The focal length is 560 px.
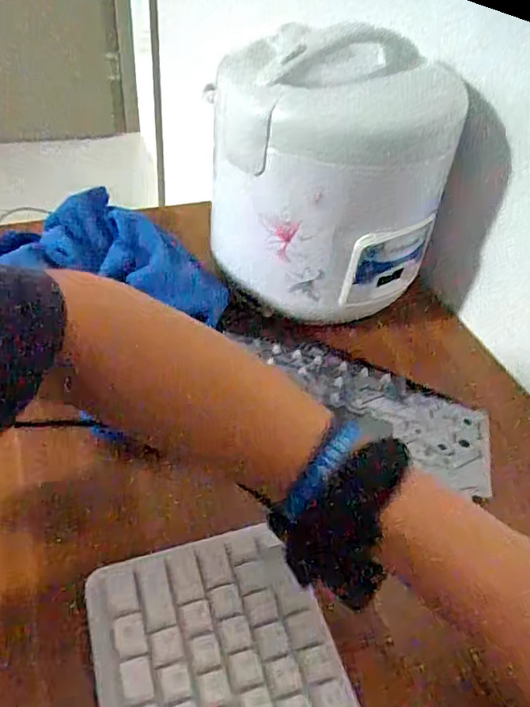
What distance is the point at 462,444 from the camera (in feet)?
1.438

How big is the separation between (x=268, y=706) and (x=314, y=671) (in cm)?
3.0

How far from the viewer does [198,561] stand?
13.43 inches

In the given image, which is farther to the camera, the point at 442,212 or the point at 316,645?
the point at 442,212

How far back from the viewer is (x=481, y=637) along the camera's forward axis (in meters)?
0.298

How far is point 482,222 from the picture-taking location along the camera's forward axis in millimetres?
505

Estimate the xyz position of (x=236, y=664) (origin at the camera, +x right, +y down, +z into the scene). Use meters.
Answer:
(-0.015, 0.170, 0.304)

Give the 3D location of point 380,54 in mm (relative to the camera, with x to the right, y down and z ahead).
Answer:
(96, -249, 463)

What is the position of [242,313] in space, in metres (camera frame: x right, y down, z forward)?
(-0.021, -0.038, 0.527)

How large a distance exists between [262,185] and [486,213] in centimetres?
20.8

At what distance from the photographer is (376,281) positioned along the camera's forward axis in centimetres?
48.0

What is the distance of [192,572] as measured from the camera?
0.337 m

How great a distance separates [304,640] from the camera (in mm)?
315

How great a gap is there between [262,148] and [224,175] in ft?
0.192

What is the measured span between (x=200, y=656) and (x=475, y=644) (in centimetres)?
14.9

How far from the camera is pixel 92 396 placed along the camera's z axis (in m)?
0.320

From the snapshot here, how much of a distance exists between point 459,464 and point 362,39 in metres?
0.341

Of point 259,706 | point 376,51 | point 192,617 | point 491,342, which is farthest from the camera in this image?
point 491,342

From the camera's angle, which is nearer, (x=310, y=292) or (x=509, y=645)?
(x=509, y=645)

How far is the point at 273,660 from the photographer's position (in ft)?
1.005

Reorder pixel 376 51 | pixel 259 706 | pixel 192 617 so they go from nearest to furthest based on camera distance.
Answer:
pixel 259 706, pixel 192 617, pixel 376 51

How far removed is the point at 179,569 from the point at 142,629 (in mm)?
40

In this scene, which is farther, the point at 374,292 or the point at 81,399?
the point at 374,292
